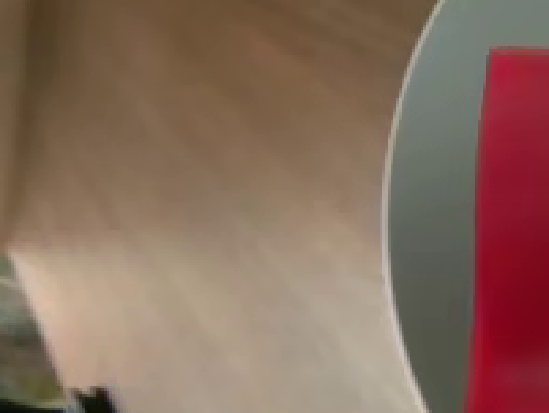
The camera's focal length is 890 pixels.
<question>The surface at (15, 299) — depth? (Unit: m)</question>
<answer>Depth: 2.793 metres.</answer>
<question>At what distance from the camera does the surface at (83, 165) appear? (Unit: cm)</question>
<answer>The surface at (83, 165) sits about 74.5 centimetres away.</answer>
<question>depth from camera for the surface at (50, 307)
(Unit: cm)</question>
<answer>Close to 84.0 centimetres.</answer>
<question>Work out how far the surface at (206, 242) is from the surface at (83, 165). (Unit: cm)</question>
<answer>Roughly 25.4 centimetres in a straight line.</answer>
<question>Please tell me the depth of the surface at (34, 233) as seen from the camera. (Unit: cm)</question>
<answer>That's 89.4 centimetres.</answer>
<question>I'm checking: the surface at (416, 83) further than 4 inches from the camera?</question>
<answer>Yes.</answer>
